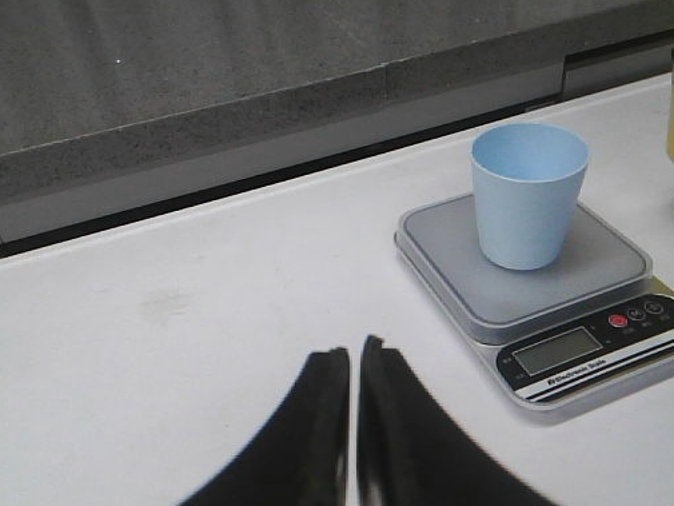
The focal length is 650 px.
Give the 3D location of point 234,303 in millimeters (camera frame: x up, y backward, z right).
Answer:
(-40, -514, -80)

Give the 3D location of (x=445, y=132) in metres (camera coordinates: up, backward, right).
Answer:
(0.129, -0.698, 0.116)

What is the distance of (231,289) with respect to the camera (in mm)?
528

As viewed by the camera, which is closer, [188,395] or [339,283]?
[188,395]

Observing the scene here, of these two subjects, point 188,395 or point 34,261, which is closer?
point 188,395

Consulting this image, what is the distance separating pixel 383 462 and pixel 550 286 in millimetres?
383

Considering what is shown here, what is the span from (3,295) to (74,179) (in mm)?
112

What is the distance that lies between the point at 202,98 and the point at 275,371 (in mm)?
270

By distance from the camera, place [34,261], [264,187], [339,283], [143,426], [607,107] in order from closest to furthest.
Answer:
[143,426] < [339,283] < [34,261] < [264,187] < [607,107]

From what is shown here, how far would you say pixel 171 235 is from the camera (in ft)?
1.943

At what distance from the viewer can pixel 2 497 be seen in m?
0.400

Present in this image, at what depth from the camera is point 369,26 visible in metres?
0.691

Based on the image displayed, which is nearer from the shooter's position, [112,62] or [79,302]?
[79,302]

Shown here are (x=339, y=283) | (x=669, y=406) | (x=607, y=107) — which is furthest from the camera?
(x=607, y=107)

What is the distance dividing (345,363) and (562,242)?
0.369 m

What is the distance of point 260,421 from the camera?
42.3 cm

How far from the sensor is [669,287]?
1.489 feet

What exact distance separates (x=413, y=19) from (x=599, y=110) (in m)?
0.223

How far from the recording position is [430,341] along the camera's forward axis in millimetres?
464

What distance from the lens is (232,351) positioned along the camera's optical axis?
475mm

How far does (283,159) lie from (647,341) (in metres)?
0.367

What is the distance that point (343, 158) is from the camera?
0.669m

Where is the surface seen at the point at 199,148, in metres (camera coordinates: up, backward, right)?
(0.094, -0.595, -0.125)
